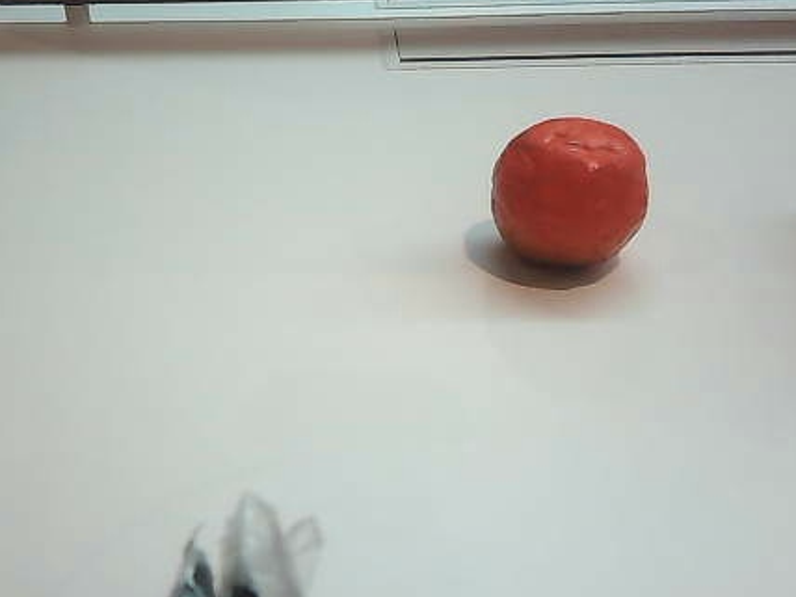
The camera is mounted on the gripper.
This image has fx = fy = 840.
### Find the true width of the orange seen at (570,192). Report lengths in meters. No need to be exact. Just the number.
0.07

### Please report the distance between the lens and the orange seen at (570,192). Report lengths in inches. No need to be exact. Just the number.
15

